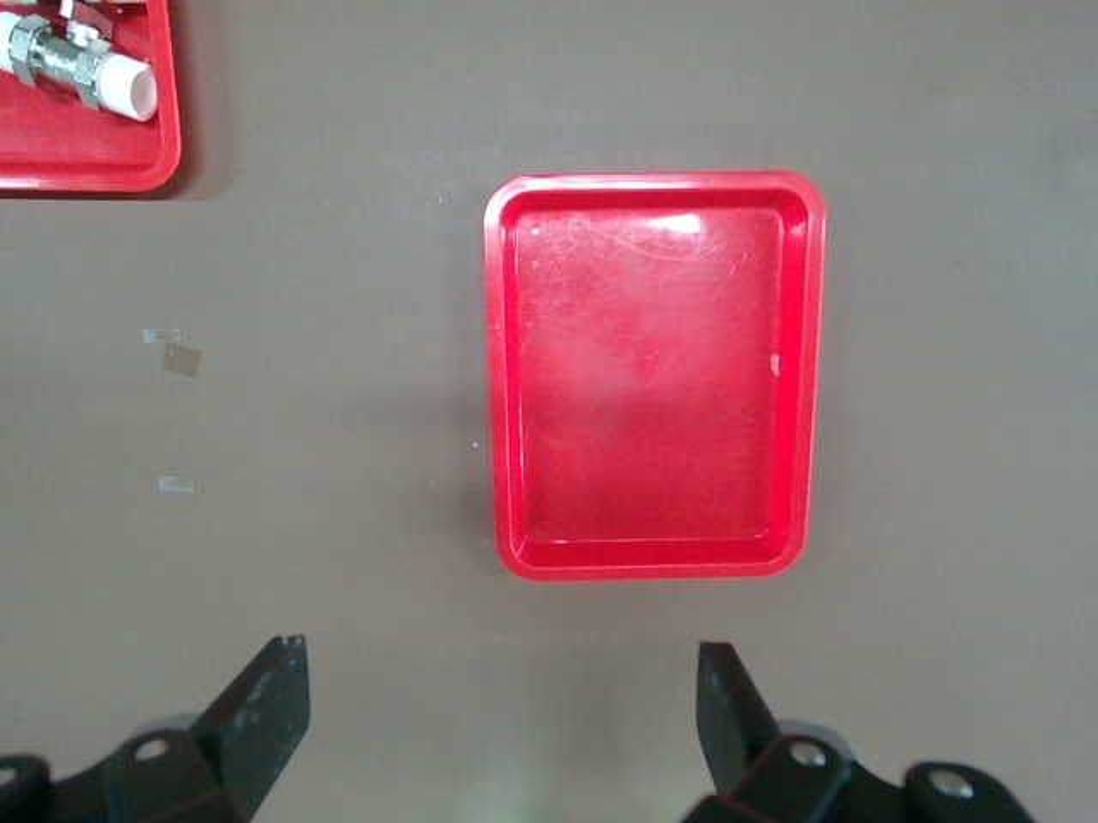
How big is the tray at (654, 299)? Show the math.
Actual size ≈ 32.9 cm
Edge pixels: (653, 175), (663, 576)
Size in pixels = √((663 - 653)² + (576 - 175)²) = 401 px
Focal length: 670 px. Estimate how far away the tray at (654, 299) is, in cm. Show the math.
Depth = focal length · actual size / size in pixels = 670 · 32.9 / 401 = 55.0 cm
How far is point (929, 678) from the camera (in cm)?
61.8
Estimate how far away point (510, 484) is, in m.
0.556
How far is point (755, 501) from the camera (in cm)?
58.2
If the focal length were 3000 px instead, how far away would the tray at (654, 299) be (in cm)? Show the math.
Depth = focal length · actual size / size in pixels = 3000 · 32.9 / 401 = 246.1 cm
